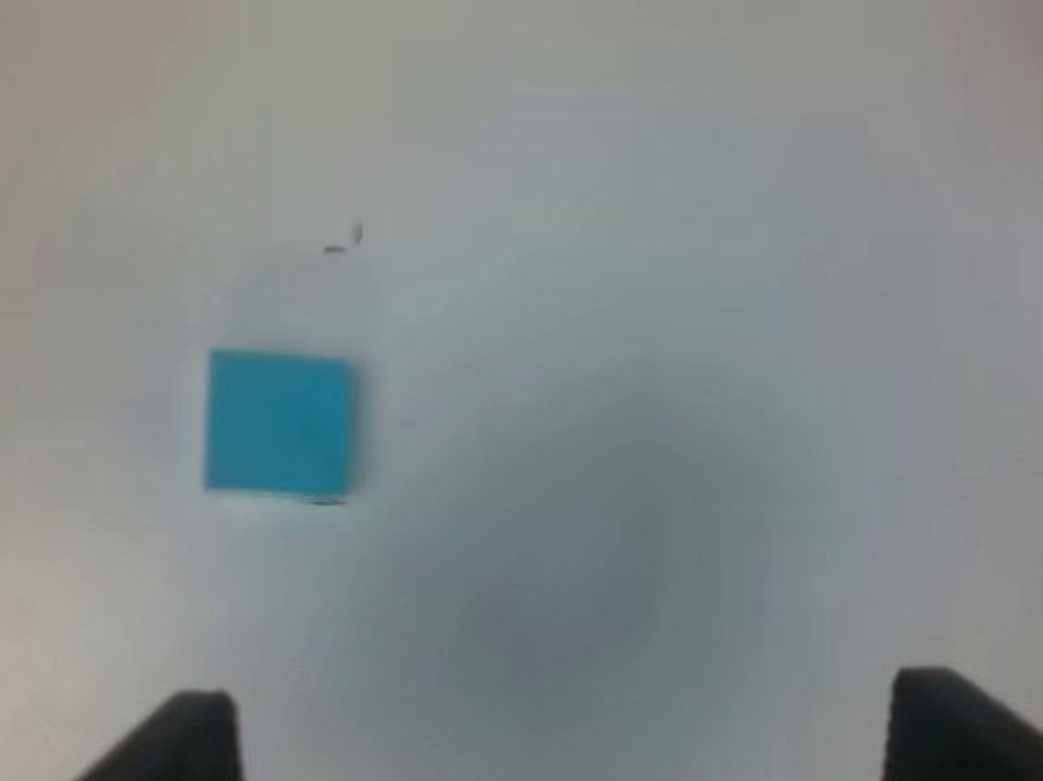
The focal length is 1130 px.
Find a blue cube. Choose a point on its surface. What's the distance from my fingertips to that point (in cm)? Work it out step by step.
Where the fingertips would meet: at (538, 729), depth ~ 12.0 cm
Blue cube: at (279, 423), depth ~ 32.8 cm
Ahead = object depth - fingertip depth = 32.8 - 12.0 = 20.8 cm
Right of the fingertips ~ -7.1 cm
Down from the fingertips ~ -3.7 cm
Total distance = sqrt(ahead**2 + right**2 + down**2) = sqrt(20.8**2 + (-7.1)**2 + (-3.7)**2) = 22.3 cm
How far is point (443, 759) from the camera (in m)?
0.37
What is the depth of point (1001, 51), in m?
0.46
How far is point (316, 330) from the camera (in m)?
0.38
